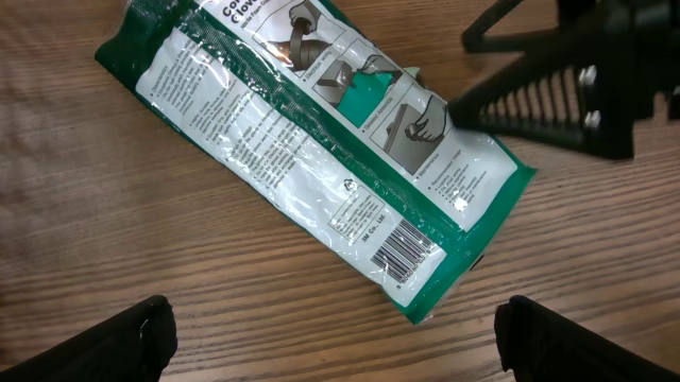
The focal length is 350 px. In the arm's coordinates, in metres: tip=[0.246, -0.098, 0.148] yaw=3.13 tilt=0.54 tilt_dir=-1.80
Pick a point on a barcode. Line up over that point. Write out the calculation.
Barcode: at (407, 247)
Spot straight below the gripper: (310, 253)
Error right in the image ≈ 0.063 m
Error up in the image ≈ 0.007 m
Image right, in the arm's axes = (cos(yaw), sin(yaw)) = (cos(3.13), sin(3.13)) = (-1.000, 0.012)
Image up, in the arm's axes = (-sin(yaw), cos(yaw)) = (-0.012, -1.000)
Move = error right · image right + error up · image up = 0.063 · (-1.000, 0.012) + 0.007 · (-0.012, -1.000) = (-0.063, -0.006) m
Goal = tip + move = (0.246, -0.098) + (-0.063, -0.006) = (0.183, -0.104) m
Length of the move = √((-0.063)² + (-0.006)²) = 0.063 m
Already lined up (within 0.02 m)? 0.063 ≥ 0.02, so no
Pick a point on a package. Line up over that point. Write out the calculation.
Package: at (258, 73)
Spot straight below the gripper: (310, 253)
Error right in the image ≈ -0.036 m
Error up in the image ≈ 0.115 m
Image right, in the arm's axes = (cos(yaw), sin(yaw)) = (cos(3.13), sin(3.13)) = (-1.000, 0.012)
Image up, in the arm's axes = (-sin(yaw), cos(yaw)) = (-0.012, -1.000)
Move = error right · image right + error up · image up = -0.036 · (-1.000, 0.012) + 0.115 · (-0.012, -1.000) = (0.035, -0.115) m
Goal = tip + move = (0.246, -0.098) + (0.035, -0.115) = (0.281, -0.213) m
Length of the move = √(0.035² + (-0.115)²) = 0.120 m
Already lined up (within 0.02 m)? 0.120 ≥ 0.02, so no
